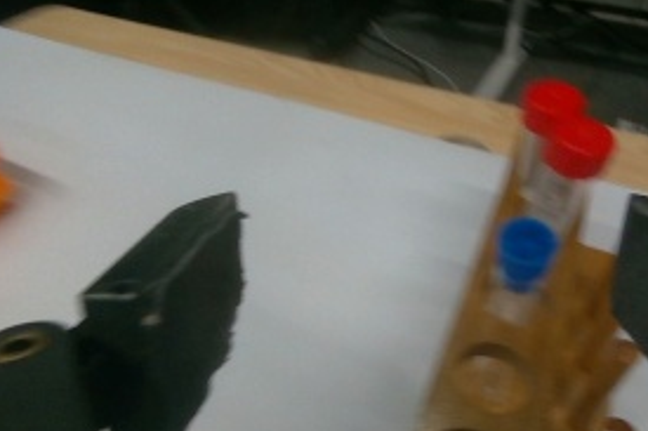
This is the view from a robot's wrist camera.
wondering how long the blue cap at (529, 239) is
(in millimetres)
about 22 millimetres

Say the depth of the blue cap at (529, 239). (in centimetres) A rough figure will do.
about 14 centimetres

